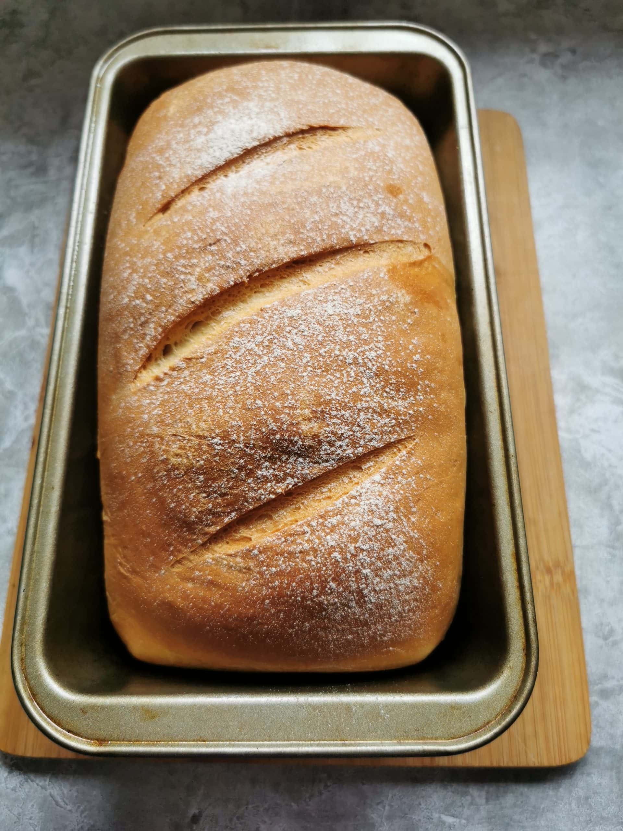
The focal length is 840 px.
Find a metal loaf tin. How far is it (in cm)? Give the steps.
Position in the image: (67, 472)
Opposite edges: (257, 751), (291, 28)
Size in pixels = sqrt((291 - 257)^2 + (751 - 28)^2) = 724 px
True size: about 23.0 cm
Depth = focal length * true size / size in pixels = 840 * 23.0 / 724 = 26.7 cm
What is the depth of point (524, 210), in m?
0.342
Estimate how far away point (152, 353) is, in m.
0.269
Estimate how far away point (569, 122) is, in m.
0.361
